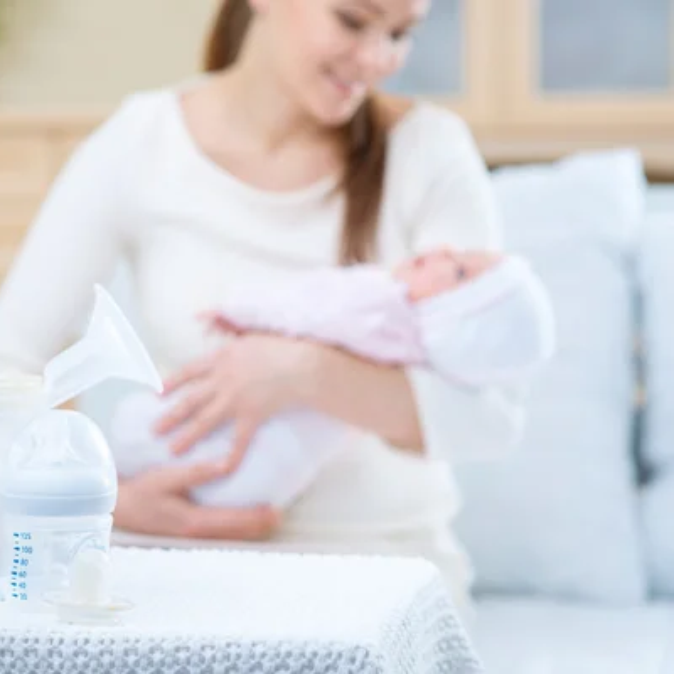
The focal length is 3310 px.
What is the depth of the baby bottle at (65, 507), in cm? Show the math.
Opposite edges: (55, 409), (55, 599)
Physical size ≈ 12.6 cm
Size in pixels = 599 − 409 = 190 px
Depth = focal length × physical size / size in pixels = 3310 × 12.6 / 190 = 219.5 cm
